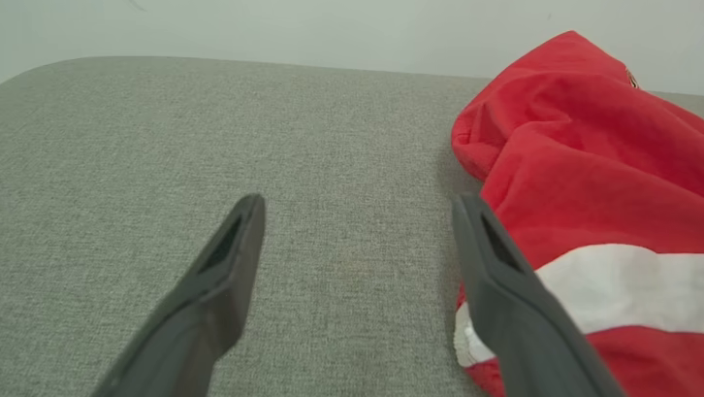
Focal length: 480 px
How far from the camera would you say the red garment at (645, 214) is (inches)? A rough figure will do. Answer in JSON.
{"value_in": 8}
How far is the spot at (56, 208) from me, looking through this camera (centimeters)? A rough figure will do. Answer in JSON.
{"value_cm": 25}
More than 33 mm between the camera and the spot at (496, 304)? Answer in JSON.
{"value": true}
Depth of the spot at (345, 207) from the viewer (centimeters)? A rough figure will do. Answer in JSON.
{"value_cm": 26}
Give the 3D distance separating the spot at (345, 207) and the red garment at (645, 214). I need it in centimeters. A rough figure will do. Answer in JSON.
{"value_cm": 14}
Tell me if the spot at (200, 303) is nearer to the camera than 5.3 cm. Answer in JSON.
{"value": false}
